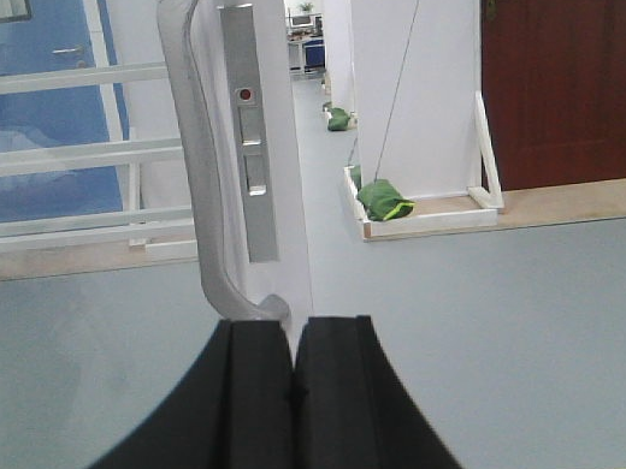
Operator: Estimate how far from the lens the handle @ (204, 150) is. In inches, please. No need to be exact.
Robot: 18 inches
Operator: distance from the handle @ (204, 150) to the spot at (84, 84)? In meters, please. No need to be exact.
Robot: 0.16 meters
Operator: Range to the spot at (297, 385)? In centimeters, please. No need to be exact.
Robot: 9 centimeters
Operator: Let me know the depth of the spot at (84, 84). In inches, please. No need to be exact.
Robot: 21 inches
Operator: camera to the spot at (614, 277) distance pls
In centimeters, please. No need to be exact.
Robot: 229 centimeters
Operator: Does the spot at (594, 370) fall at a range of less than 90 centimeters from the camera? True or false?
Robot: False
